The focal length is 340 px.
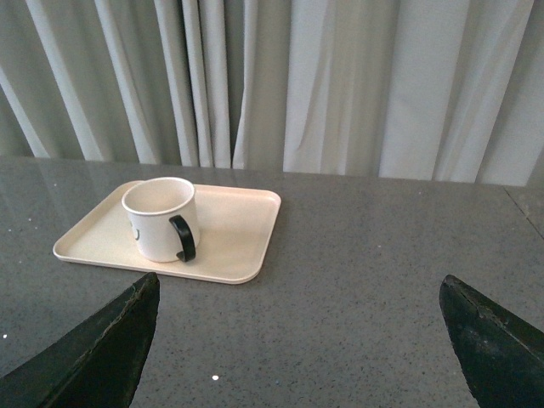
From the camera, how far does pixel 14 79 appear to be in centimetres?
67.4

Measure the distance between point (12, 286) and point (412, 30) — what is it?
0.656 meters

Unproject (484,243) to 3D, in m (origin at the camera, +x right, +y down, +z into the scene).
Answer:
(0.307, 0.051, 0.486)

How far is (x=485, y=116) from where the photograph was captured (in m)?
0.540

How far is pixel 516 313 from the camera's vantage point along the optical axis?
0.377m

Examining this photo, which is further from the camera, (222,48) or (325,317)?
(222,48)

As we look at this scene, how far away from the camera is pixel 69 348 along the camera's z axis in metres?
0.068

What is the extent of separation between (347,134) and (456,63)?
19.9 cm

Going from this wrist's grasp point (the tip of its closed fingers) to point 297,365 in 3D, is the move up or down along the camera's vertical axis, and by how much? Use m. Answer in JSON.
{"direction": "down", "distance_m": 0.132}

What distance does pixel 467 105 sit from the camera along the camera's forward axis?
1.752 ft

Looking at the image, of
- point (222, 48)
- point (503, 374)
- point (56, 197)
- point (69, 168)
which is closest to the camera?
point (503, 374)

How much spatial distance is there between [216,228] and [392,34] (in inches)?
16.10

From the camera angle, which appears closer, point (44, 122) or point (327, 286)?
point (327, 286)

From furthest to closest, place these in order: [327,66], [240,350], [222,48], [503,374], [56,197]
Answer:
[56,197] > [222,48] > [327,66] > [240,350] > [503,374]

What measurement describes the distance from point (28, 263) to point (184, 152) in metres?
0.342

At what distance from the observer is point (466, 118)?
54.5 centimetres

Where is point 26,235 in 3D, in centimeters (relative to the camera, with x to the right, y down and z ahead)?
(-38.7, 4.3, 52.8)

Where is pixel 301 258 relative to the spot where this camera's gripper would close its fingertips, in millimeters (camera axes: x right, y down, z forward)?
(32, 47, 366)

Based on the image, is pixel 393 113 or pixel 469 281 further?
pixel 393 113

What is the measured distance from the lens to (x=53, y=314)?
391 millimetres

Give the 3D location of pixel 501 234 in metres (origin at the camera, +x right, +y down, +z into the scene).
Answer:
(0.346, 0.039, 0.506)

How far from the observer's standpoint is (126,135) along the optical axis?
2.403 feet

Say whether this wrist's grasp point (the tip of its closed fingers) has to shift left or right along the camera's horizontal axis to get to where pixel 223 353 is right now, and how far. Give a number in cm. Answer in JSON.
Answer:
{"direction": "left", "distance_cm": 5.7}

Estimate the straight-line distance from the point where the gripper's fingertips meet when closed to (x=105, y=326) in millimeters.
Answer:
52

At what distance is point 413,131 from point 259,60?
0.949 ft

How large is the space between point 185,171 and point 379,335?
511mm

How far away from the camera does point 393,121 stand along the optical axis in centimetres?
58.3
